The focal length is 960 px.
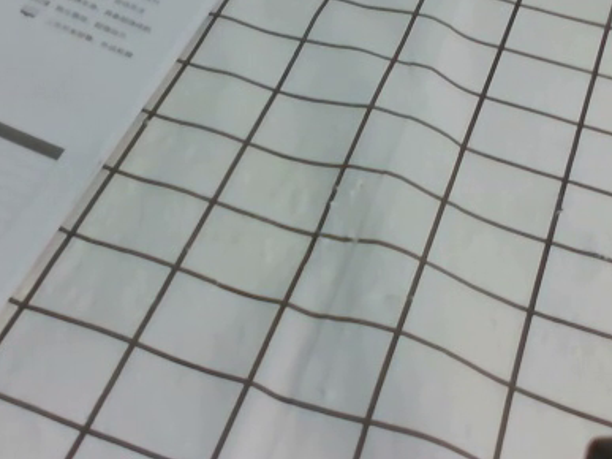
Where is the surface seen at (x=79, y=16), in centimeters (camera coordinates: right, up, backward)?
(-11.1, 10.4, -47.1)

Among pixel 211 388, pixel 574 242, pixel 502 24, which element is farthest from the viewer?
pixel 502 24

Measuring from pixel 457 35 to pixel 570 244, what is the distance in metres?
0.135

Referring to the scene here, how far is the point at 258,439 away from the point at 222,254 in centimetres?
8.4

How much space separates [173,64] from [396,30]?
0.377 ft

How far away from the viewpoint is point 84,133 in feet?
1.392

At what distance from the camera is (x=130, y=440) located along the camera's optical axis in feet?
1.110

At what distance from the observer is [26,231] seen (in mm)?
388

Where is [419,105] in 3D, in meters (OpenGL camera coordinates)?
(0.054, 0.059, -0.457)

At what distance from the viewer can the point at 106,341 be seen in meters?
0.363

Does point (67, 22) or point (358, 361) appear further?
point (67, 22)

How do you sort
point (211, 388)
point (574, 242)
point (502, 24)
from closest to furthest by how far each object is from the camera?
point (211, 388) → point (574, 242) → point (502, 24)

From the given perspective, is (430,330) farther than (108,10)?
No

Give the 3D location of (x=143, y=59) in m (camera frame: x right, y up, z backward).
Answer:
(-0.078, 0.081, -0.459)

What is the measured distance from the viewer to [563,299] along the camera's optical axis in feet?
1.302

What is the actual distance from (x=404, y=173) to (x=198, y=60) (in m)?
0.117

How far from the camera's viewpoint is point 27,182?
1.320ft

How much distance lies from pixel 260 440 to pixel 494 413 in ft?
0.290

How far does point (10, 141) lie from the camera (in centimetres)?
41.5

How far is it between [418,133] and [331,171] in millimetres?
48

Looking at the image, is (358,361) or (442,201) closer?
(358,361)

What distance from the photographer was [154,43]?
1.533 ft

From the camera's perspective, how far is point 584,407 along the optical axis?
14.42 inches
